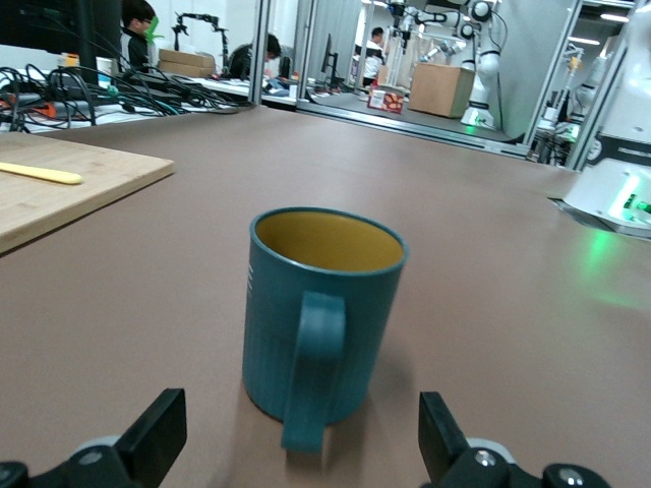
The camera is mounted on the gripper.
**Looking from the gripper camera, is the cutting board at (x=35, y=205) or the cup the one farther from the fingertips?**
cutting board

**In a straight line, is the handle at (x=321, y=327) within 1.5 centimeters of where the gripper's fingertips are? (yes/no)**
no

